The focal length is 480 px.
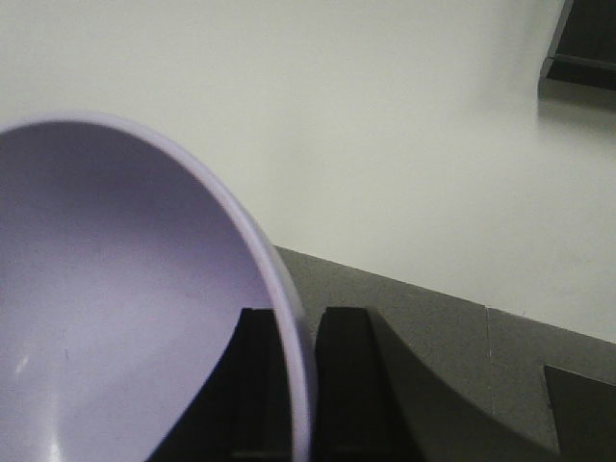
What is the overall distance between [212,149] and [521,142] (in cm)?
42.3

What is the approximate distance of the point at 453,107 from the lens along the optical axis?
59.0 cm

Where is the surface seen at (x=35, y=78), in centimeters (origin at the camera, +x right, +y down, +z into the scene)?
(-43.6, -22.1, 77.3)

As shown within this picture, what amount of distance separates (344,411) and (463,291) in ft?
2.07

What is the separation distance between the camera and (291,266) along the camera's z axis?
68.7 centimetres

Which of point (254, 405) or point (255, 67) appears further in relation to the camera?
point (255, 67)

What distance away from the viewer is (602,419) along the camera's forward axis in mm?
483

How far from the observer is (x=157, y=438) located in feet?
0.47

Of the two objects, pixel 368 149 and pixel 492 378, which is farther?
pixel 368 149

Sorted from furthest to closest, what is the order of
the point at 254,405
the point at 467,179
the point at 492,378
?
1. the point at 467,179
2. the point at 492,378
3. the point at 254,405

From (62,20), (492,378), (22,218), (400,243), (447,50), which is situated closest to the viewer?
(22,218)

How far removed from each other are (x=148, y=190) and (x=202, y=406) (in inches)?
2.82

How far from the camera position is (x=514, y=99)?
0.57 meters

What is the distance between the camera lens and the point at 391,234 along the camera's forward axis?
67.3 centimetres

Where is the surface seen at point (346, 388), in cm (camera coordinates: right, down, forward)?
(0.7, 3.1, 8.5)

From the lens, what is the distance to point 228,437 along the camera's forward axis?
71mm

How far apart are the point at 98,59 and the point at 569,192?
0.68 m

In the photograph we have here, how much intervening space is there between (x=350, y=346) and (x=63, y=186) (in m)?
0.09

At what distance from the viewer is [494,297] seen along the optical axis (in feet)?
2.16

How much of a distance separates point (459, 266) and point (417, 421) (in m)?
0.62

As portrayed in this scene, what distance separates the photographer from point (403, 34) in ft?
1.91

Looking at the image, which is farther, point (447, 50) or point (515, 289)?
point (515, 289)

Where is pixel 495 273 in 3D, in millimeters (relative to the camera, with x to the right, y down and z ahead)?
(253, 78, 645)
